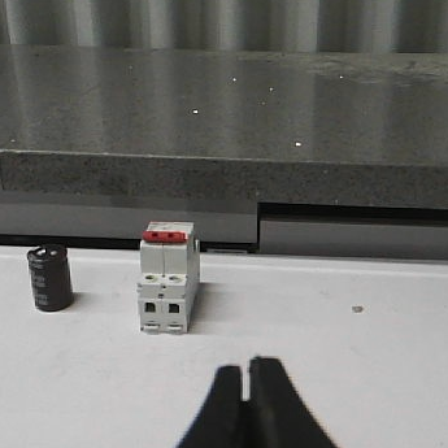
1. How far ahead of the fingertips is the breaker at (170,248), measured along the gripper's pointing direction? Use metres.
About 0.334 m.
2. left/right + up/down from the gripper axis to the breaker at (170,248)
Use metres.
The alignment correction needed for the breaker at (170,248) in the end effector's frame is 0.058 m to the left and 0.100 m down.
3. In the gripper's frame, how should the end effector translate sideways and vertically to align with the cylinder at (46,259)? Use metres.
It's 0.156 m to the left and 0.116 m down in the gripper's frame.
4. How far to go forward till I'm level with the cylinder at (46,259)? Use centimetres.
35.3 cm ahead.
